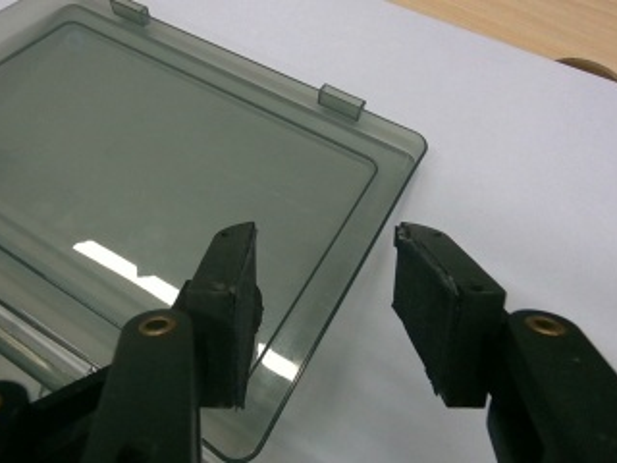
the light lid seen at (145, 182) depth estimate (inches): 6.7
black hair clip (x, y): black hair clip not found
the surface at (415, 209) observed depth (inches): 6.7
